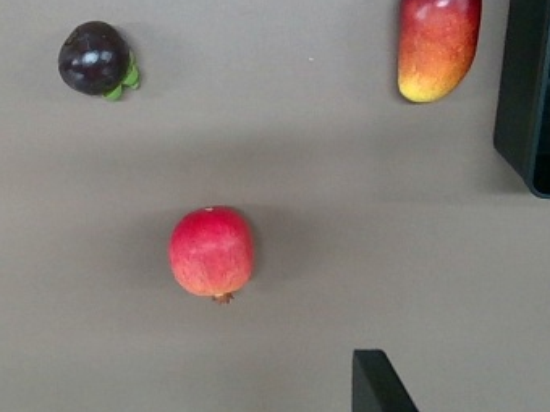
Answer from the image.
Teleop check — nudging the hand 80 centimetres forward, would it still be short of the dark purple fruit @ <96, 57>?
No.
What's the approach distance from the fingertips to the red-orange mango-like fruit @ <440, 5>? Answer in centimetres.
Approximately 33 centimetres.
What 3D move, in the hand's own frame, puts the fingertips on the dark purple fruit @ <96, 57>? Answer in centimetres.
Left 8 centimetres / up 9 centimetres / forward 36 centimetres.
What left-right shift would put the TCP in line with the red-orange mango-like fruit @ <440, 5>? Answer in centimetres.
Right 19 centimetres.
